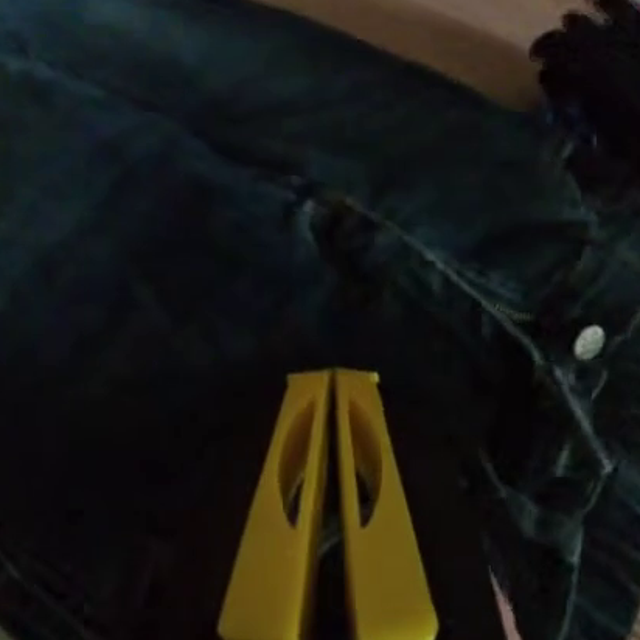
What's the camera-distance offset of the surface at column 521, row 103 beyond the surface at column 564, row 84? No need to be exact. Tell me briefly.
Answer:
Approximately 7 centimetres.
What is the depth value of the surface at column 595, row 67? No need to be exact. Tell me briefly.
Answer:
It's 33 centimetres away.
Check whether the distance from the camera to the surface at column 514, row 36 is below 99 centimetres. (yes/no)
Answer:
Yes.
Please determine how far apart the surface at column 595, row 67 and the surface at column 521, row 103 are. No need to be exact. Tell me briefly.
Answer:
I get 11 centimetres.
